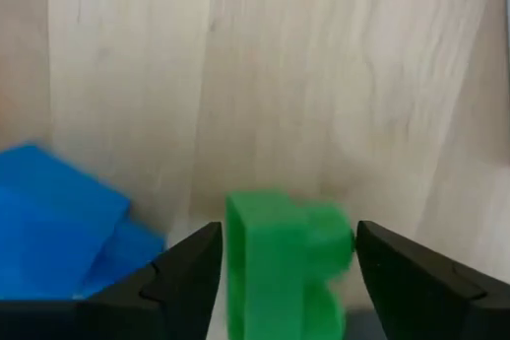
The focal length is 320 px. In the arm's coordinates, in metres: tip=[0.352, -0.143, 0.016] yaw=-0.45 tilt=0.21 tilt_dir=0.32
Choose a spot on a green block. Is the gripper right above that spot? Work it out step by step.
Green block: at (280, 266)
Going straight down, the gripper lands at: (288, 232)
Error right in the image ~ -0.007 m
Error up in the image ~ -0.002 m
Image right, in the arm's axes = (cos(yaw), sin(yaw)) = (cos(-0.45), sin(-0.45)) = (0.900, -0.435)
Image up, in the arm's axes = (-sin(yaw), cos(yaw)) = (0.435, 0.900)
Move = error right * image right + error up * image up = -0.007 * (0.900, -0.435) + (-0.002) * (0.435, 0.900) = (-0.007, 0.001) m
Goal = tip + move = (0.352, -0.143) + (-0.007, 0.001) = (0.345, -0.142) m
Distance to move = sqrt((-0.007)**2 + 0.001**2) = 0.007 m
Lined up (within 0.02 m)? 0.007 < 0.02, so yes
